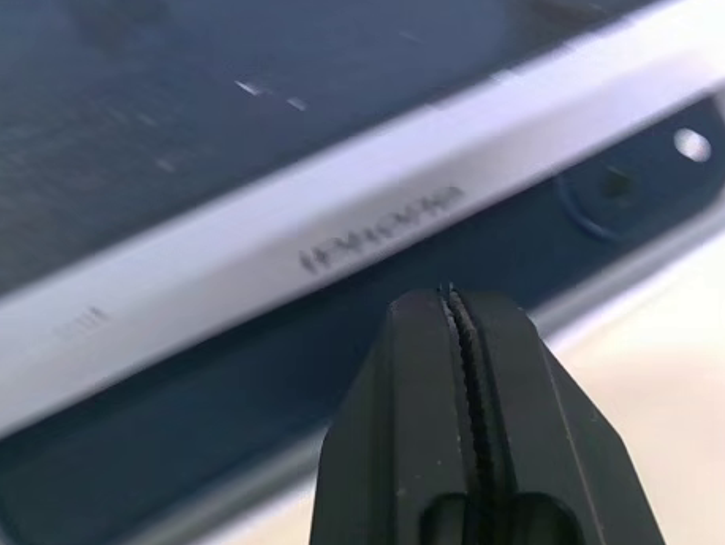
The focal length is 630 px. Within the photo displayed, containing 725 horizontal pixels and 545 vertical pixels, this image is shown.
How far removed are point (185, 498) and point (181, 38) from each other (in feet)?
0.241

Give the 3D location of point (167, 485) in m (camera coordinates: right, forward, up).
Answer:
(-0.032, 0.105, -0.035)

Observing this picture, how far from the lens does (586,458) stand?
0.204 feet

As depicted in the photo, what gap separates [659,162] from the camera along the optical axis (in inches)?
4.93

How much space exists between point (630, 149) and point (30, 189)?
0.350 feet

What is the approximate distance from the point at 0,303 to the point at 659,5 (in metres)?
0.110

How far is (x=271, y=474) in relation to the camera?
107 mm

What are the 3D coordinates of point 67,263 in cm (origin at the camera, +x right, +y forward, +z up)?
(-3.9, 8.4, 0.1)

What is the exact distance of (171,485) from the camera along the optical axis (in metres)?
0.105

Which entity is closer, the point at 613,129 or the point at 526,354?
the point at 526,354

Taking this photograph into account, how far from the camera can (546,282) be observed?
0.384ft

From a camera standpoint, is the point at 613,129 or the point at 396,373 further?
the point at 613,129

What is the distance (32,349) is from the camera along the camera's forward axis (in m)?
0.082

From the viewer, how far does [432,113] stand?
9.5 cm

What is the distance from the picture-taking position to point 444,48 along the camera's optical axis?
0.097m

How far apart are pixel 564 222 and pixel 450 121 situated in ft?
0.120

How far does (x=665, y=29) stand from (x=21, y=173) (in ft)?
0.336

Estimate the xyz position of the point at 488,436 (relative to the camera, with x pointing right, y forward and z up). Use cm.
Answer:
(1.3, 6.3, -1.7)

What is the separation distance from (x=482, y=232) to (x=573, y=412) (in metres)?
0.049

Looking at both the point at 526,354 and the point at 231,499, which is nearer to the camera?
the point at 526,354

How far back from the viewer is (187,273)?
0.085 metres
